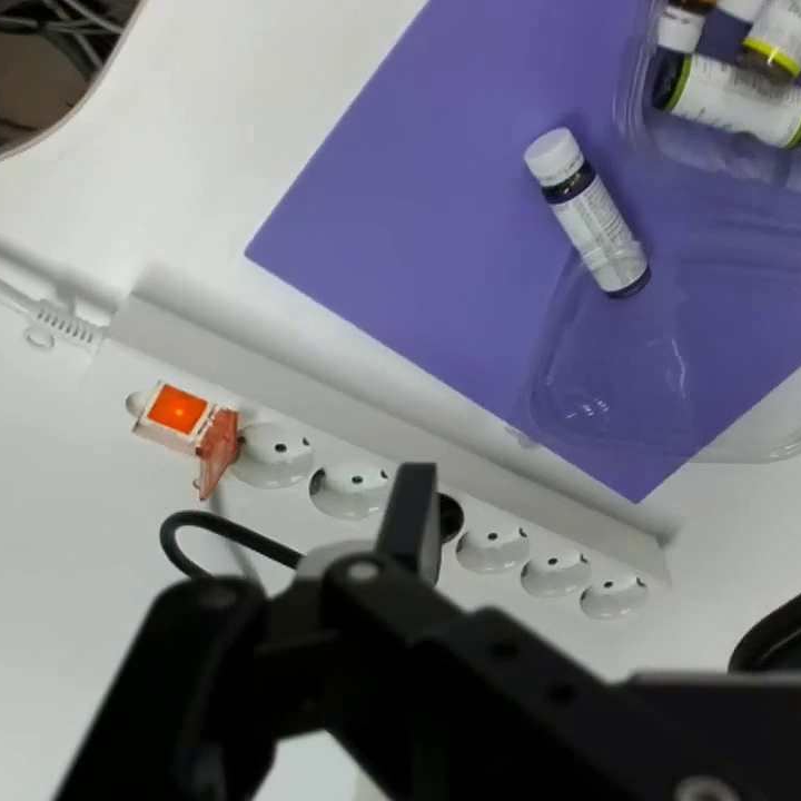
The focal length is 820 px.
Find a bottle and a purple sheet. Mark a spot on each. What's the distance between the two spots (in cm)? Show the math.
Bottle: at (574, 193), depth ≈ 34.1 cm
Purple sheet: at (411, 235), depth ≈ 36.5 cm
Offset across the image ≈ 7.2 cm
Depth offset = 36.5 - 34.1 = 2.4 cm
Straight-line distance = sqrt(offset across the image^2 + depth offset^2) = sqrt(7.2^2 + 2.4^2) = 7.6 cm
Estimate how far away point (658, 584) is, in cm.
47.4
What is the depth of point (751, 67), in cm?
31.3
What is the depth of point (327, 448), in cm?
38.9
